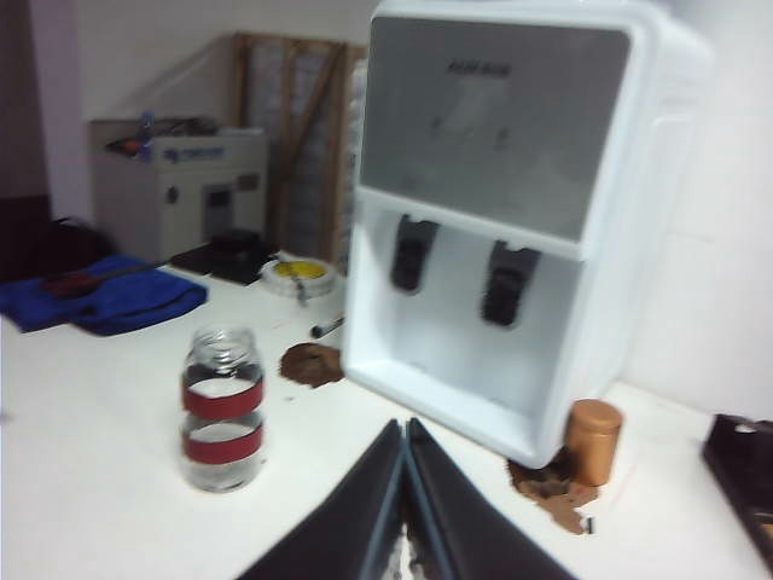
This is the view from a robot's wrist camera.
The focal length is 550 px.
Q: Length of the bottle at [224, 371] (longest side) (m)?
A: 0.13 m
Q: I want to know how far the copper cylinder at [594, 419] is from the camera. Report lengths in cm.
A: 49 cm
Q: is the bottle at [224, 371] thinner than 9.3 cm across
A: Yes
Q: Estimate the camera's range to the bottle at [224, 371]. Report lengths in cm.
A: 41 cm
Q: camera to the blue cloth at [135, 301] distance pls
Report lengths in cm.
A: 70 cm
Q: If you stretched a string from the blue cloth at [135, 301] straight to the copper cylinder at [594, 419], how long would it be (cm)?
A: 55 cm
